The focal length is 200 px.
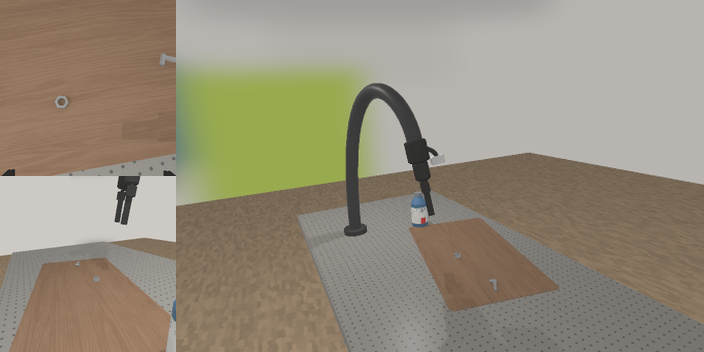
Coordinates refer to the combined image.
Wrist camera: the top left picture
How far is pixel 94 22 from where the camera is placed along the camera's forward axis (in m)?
0.365

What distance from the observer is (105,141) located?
0.316 m

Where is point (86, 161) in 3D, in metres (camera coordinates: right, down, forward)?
(-0.003, 0.115, 0.307)

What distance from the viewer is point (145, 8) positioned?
14.83 inches

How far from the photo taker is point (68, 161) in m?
0.306

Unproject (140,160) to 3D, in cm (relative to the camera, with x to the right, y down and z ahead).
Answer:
(8.3, 11.5, 31.3)

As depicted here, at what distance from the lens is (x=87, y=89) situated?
1.097 feet

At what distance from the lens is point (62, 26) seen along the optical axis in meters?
0.360

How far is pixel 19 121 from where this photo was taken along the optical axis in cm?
31.6

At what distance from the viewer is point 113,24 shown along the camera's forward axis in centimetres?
36.5

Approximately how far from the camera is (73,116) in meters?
0.323
